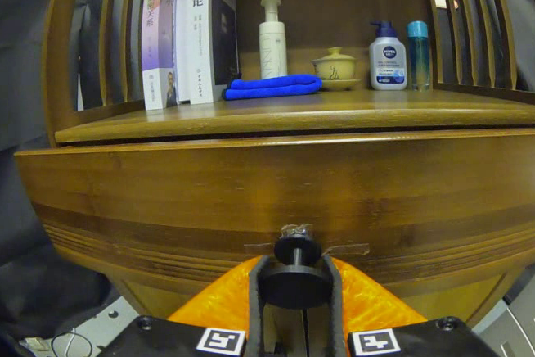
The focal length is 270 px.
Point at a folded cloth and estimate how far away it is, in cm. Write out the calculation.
Position in the image: (273, 87)
Opposite edges: (225, 90), (322, 83)
Apparent size = sqrt((322 - 225)^2 + (90 - 83)^2) = 97 px
True size ≈ 13.4 cm
Distance = focal length * true size / apparent size = 270 * 13.4 / 97 = 37.3 cm
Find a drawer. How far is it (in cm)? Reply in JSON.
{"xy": [308, 193], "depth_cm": 15.9}
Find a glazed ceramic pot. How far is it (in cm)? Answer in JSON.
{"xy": [334, 66], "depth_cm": 40.5}
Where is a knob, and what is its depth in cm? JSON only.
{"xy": [296, 275], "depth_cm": 11.5}
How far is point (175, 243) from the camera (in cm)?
17.5
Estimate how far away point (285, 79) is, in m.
0.357
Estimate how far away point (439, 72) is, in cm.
45.9
